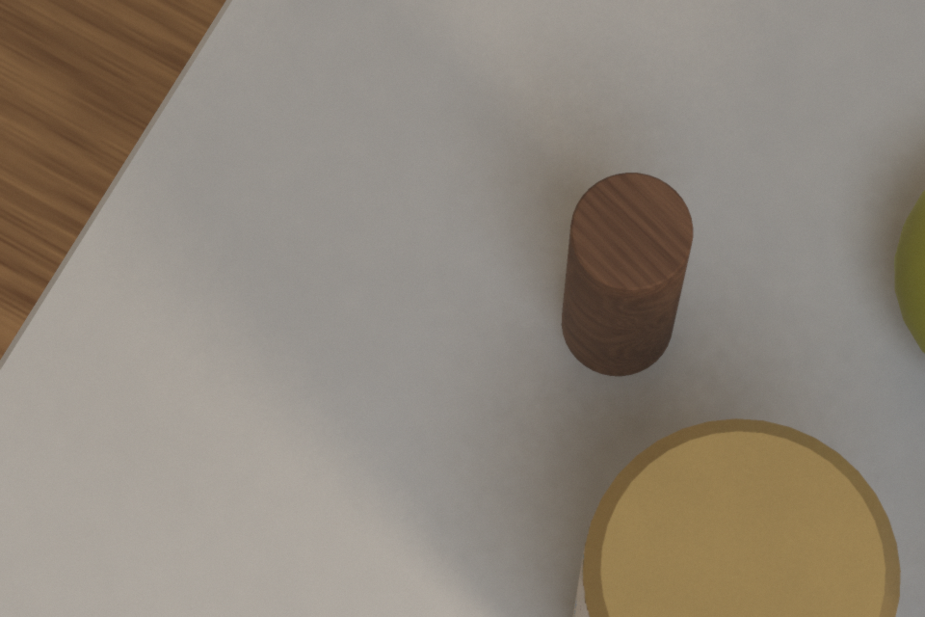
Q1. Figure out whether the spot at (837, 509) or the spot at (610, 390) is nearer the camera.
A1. the spot at (837, 509)

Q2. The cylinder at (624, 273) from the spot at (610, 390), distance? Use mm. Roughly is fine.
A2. ~87 mm

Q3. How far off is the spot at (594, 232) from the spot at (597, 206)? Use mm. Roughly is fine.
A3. ~7 mm

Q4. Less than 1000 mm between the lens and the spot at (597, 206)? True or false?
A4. true

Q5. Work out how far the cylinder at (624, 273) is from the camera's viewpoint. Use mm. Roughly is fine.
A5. ~831 mm

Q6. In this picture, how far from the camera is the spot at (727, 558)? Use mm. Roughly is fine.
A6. ~789 mm

